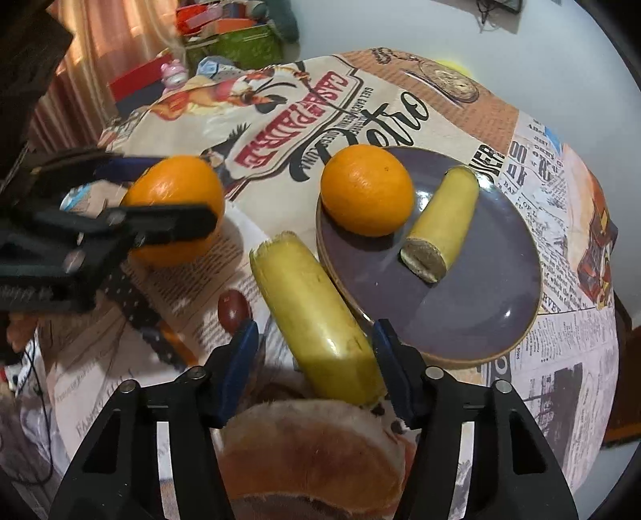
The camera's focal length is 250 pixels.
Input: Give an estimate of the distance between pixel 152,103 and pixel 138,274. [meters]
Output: ~0.895 meters
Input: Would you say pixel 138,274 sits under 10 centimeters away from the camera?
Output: No.
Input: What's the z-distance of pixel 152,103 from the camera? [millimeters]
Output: 624 millimeters or so.
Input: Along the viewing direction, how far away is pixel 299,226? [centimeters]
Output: Somewhere near 17.7 centimeters.
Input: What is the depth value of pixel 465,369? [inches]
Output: I'd say 5.0 inches.
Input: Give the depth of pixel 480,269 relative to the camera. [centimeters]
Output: About 15.9 centimeters from the camera.
